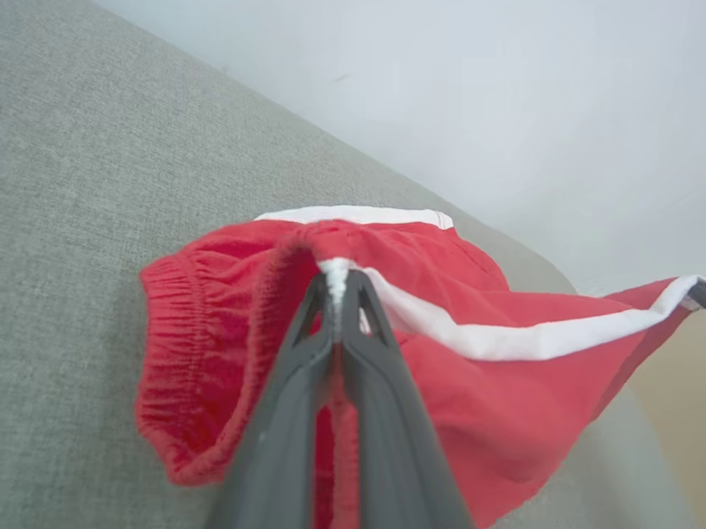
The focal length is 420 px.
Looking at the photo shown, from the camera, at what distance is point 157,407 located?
0.146m

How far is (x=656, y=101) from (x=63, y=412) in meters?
0.838

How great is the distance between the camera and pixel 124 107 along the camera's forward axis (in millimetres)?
232

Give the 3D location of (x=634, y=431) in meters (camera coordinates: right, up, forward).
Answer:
(0.346, -0.206, 0.504)

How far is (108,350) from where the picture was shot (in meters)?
0.152

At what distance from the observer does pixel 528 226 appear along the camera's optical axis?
820 millimetres

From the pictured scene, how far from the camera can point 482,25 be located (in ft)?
1.706

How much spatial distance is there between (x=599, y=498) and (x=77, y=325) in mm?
421

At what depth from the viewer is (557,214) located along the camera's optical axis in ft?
2.654

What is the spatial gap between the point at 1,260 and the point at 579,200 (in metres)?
0.864

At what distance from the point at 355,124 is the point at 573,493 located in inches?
19.47

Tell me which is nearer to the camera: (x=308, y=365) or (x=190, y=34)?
(x=308, y=365)

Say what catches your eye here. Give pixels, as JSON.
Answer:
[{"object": "shorts", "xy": [486, 390]}]

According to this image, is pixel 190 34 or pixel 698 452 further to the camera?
pixel 698 452

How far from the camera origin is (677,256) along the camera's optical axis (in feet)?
3.263

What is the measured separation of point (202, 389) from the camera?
0.147 m

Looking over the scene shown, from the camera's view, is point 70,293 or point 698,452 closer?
point 70,293

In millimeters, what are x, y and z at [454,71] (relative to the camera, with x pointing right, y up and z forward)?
(136, 258, 558)
